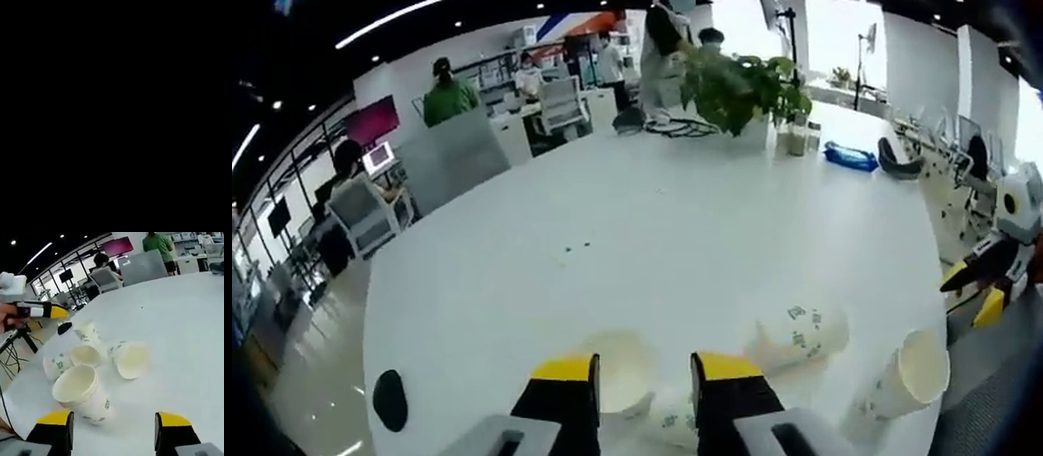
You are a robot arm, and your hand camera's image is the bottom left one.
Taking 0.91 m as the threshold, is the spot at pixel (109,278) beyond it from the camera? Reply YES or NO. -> YES
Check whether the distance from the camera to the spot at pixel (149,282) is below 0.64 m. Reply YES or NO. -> NO
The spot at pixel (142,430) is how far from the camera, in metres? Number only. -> 0.19
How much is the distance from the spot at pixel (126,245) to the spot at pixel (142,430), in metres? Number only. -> 3.12
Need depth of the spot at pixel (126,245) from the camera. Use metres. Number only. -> 2.40
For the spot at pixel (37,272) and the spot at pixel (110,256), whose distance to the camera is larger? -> spot at pixel (37,272)
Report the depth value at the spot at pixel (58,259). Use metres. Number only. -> 4.65
